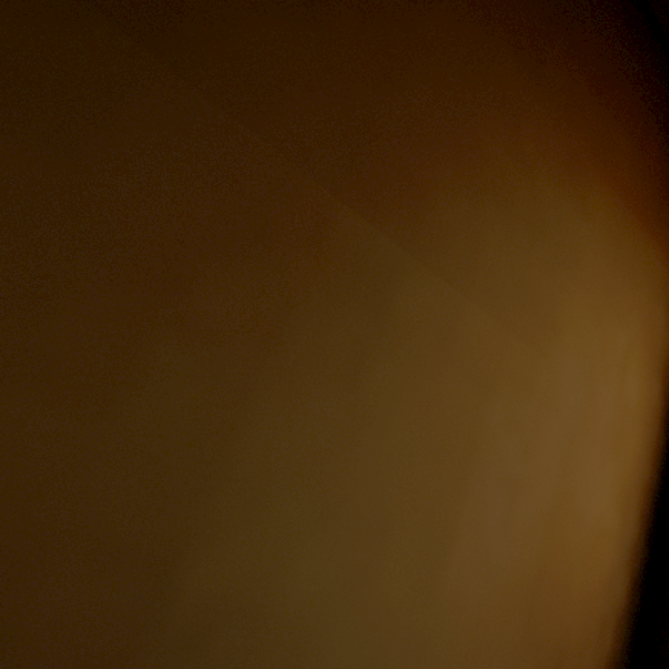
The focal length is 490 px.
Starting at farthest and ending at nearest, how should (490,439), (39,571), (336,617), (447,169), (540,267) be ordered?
(540,267)
(490,439)
(447,169)
(336,617)
(39,571)

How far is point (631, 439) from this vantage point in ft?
5.12

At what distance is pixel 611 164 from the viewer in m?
1.49

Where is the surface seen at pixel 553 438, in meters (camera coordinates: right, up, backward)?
(0.59, -0.28, -1.32)

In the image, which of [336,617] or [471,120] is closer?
[336,617]

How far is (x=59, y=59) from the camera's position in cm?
67

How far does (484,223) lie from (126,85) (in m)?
0.81

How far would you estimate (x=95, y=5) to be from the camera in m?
0.69

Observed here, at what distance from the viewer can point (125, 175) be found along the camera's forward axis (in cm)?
72

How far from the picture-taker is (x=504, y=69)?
3.94 feet

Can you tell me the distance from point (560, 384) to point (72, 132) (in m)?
1.26

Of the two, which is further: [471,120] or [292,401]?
[471,120]

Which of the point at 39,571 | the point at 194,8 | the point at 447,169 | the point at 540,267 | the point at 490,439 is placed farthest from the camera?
the point at 540,267

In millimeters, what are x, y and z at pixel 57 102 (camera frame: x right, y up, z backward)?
(-377, 319, -670)

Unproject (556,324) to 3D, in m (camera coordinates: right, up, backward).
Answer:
(0.61, 0.03, -1.33)

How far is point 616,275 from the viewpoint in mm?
1508

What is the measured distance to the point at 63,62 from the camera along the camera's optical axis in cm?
67

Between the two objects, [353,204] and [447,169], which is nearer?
[353,204]

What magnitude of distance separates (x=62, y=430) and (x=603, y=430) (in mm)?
1425

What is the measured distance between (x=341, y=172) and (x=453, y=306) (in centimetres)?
40

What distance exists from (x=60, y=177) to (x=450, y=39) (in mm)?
895

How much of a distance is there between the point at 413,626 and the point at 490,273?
794 millimetres

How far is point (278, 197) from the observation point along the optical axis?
86cm
